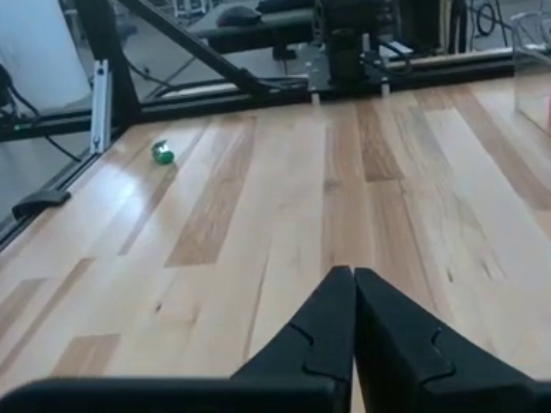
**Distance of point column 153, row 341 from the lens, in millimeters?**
321 millimeters

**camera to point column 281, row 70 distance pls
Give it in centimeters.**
93.6 centimeters

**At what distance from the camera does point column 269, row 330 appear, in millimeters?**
308 millimeters

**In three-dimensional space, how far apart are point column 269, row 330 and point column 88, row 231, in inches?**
10.1 inches

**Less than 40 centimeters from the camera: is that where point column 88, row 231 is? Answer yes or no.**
No

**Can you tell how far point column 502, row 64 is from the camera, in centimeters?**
68.1 centimeters

